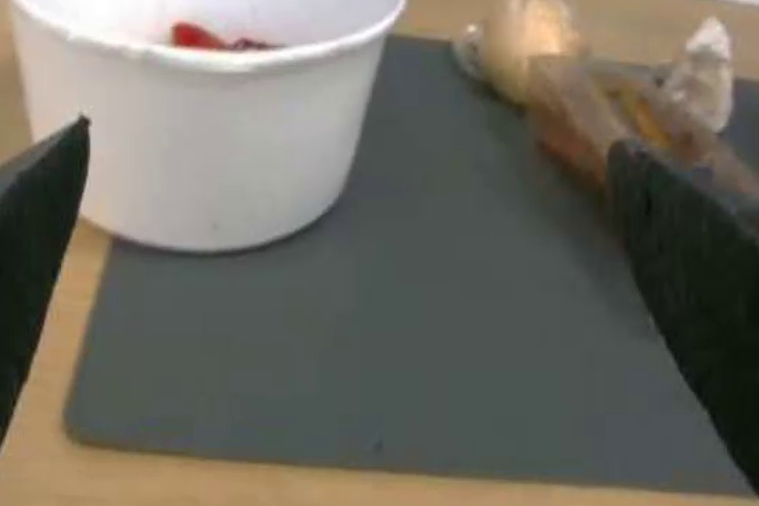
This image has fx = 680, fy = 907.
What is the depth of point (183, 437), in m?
0.274
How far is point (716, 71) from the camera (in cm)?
53.0
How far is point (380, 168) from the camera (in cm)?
44.5
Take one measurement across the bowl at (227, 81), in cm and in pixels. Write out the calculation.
Physical size ≈ 18.3 cm
Opposite edges: (13, 36), (366, 111)
Apparent size = sqrt((366 - 13)^2 + (111 - 36)^2) = 361 px
